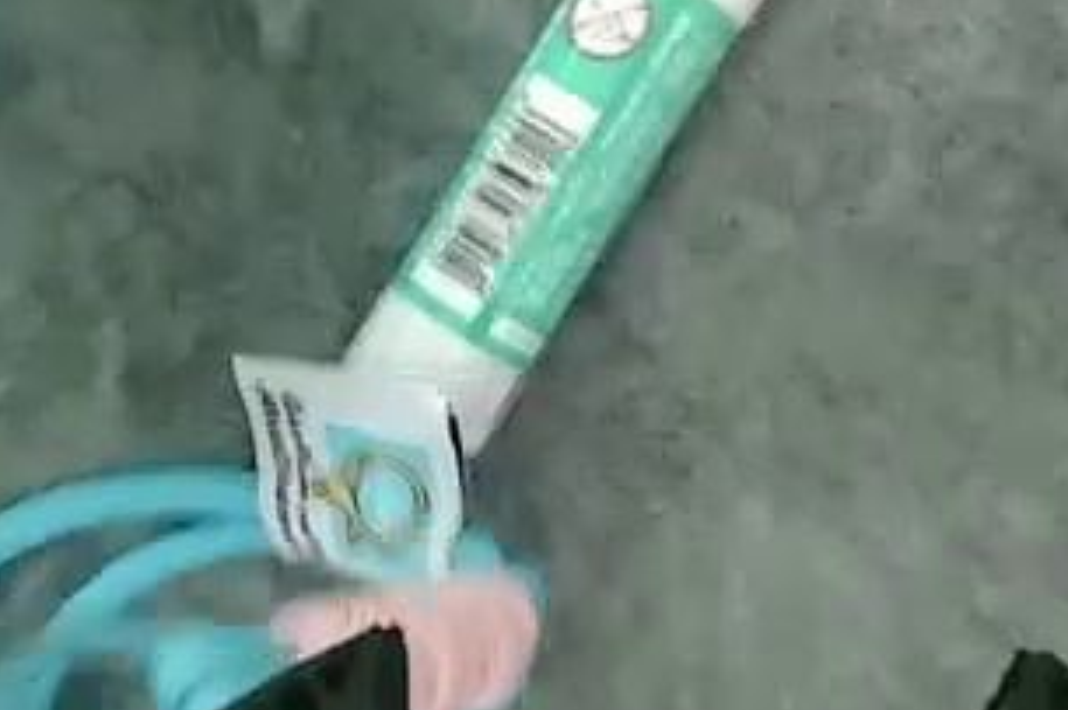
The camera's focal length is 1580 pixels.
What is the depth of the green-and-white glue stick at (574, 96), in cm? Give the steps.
Real size: about 1.9 cm
Edge pixels: (526, 67), (663, 151)
Apparent size = sqrt((663 - 526)^2 + (151 - 67)^2) = 161 px
Distance = focal length * real size / apparent size = 1580 * 1.9 / 161 = 18.6 cm
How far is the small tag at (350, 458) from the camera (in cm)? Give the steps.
Real size: about 2.6 cm
Edge pixels: (350, 372), (350, 571)
Apparent size = 571 - 372 = 199 px
Distance = focal length * real size / apparent size = 1580 * 2.6 / 199 = 20.6 cm
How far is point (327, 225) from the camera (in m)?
0.206
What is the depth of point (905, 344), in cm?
20.9
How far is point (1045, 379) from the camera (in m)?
0.210
